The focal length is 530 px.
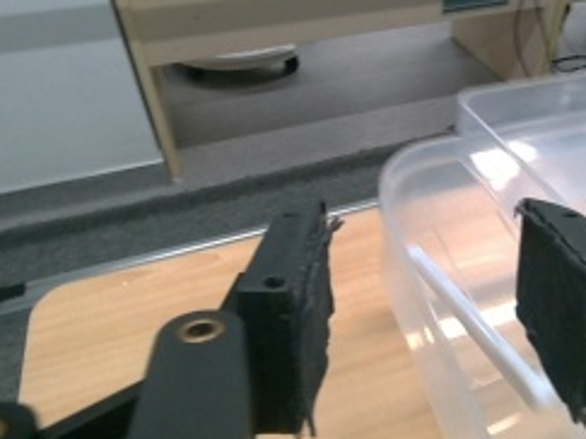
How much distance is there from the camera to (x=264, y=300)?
0.073m

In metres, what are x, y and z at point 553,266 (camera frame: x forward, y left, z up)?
(0.083, -0.044, -0.008)

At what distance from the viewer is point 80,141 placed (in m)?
1.358

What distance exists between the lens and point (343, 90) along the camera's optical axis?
1.805 meters

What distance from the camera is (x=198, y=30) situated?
127.9 cm

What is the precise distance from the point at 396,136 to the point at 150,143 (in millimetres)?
703

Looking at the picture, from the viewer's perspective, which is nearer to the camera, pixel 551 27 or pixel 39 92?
pixel 39 92

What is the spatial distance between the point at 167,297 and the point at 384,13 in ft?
3.910

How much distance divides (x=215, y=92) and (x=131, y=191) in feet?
1.776

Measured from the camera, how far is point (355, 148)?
1557 millimetres

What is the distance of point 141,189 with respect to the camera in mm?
1477

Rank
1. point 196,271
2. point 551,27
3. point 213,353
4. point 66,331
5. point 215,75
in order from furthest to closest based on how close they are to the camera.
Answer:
point 215,75, point 551,27, point 196,271, point 66,331, point 213,353

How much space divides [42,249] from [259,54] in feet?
3.078

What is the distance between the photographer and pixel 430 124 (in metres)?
1.618

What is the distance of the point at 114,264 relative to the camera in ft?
4.241

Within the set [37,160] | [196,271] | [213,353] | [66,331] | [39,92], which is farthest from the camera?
[37,160]

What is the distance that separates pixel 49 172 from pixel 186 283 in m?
1.131

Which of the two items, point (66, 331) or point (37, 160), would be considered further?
point (37, 160)

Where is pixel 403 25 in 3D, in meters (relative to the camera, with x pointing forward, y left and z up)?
(1.398, -0.305, 0.533)

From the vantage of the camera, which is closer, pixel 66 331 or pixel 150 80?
pixel 66 331

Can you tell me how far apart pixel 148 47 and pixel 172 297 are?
40.64 inches

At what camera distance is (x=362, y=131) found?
1.617m

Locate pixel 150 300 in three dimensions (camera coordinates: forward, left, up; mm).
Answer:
(391, 98, -57)
